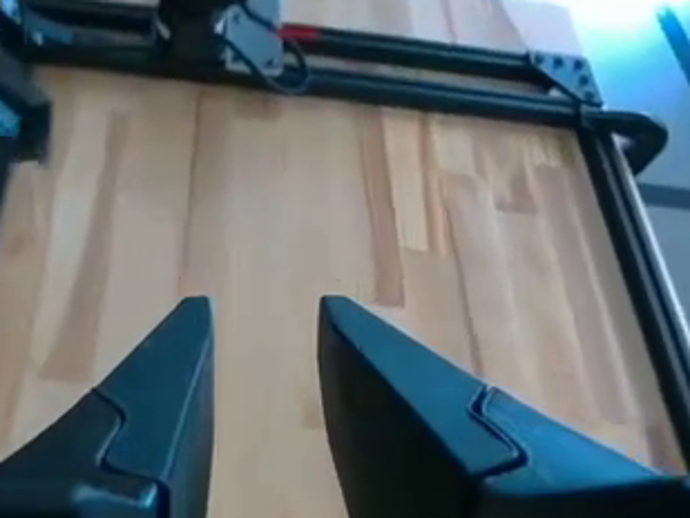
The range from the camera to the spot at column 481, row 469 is 6.6 cm.
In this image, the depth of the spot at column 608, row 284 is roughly 62.1 cm.
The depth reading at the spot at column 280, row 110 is 62.9 cm.
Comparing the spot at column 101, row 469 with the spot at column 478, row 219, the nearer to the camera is the spot at column 101, row 469.
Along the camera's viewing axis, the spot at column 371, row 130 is 64.4 cm out.
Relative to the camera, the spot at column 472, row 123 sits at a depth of 68.2 cm.
